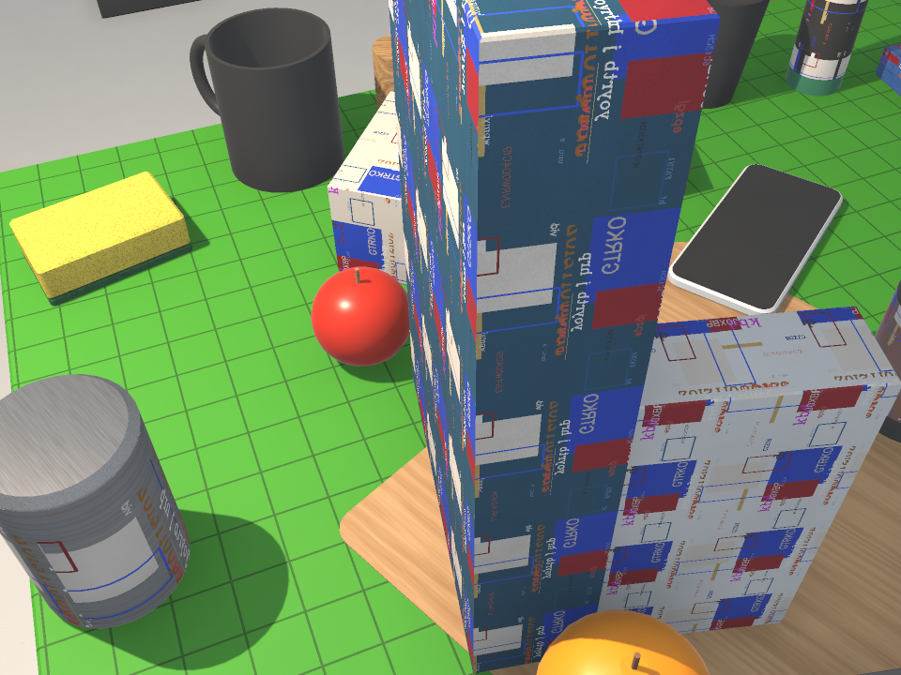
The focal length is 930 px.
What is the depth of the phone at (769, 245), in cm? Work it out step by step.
Real size ≈ 7.5 cm
Edges: (712, 211), (802, 266)
Apparent size = √((802 − 712)² + (266 − 211)²) = 105 px
Distance from the camera = focal length × real size ÷ apparent size = 930 × 7.5 ÷ 105 = 66.4 cm
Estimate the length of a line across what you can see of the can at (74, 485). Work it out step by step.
Real size ≈ 12.5 cm
Edges: (33, 382), (129, 622)
Apparent size = √((129 − 33)² + (622 − 382)²) = 258 px
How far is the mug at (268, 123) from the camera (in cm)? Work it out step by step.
Real size ≈ 13.4 cm
Edges: (255, 9), (276, 193)
Apparent size = √((276 − 255)² + (193 − 9)²) = 185 px
Distance from the camera = focal length × real size ÷ apparent size = 930 × 13.4 ÷ 185 = 67.4 cm
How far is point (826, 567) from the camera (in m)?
0.47
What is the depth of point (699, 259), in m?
0.62
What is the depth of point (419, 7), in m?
0.30
